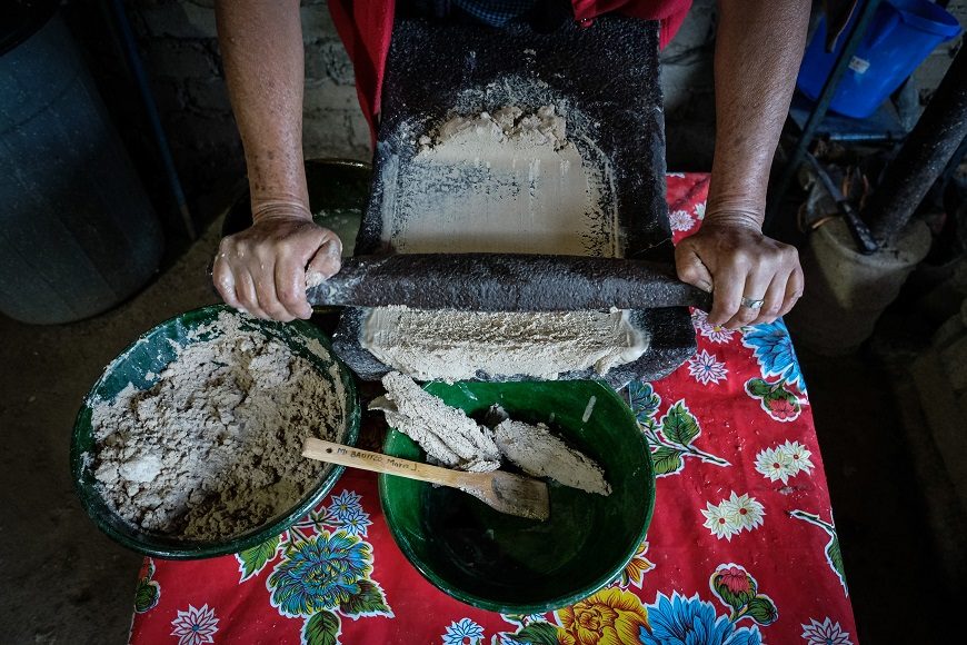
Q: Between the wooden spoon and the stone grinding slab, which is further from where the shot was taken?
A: the stone grinding slab
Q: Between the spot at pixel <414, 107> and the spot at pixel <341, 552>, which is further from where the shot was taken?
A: the spot at pixel <414, 107>
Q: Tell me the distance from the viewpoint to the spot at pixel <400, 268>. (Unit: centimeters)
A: 57.0 cm
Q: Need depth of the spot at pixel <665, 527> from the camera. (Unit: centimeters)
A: 63.9 cm
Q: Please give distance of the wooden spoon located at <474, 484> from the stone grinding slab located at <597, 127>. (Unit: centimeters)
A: 35.0 cm
